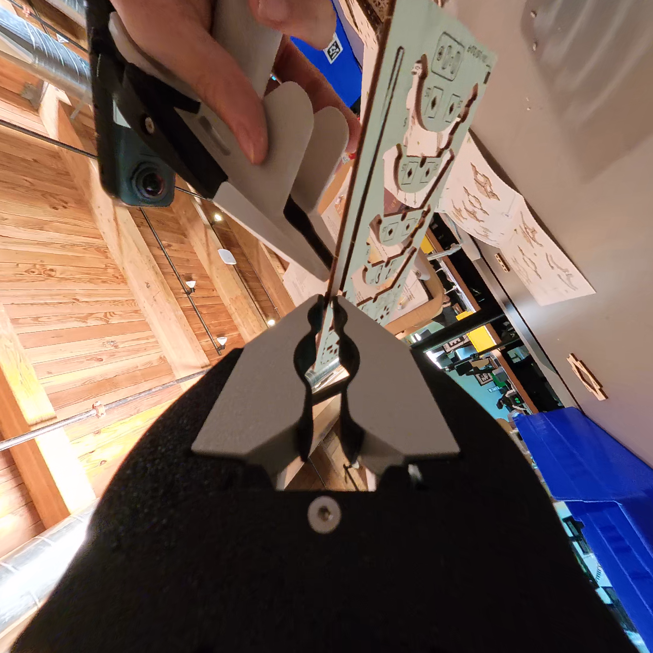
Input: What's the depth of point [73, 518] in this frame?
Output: 129.8 centimetres
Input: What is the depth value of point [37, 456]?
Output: 160.1 centimetres
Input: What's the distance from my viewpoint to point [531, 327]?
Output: 45.4 centimetres
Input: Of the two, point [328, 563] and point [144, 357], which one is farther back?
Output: point [144, 357]
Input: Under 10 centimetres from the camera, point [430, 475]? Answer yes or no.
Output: yes
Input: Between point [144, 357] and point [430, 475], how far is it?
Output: 324.2 centimetres
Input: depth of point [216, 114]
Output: 11.8 centimetres
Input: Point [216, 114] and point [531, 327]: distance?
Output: 52.1 centimetres
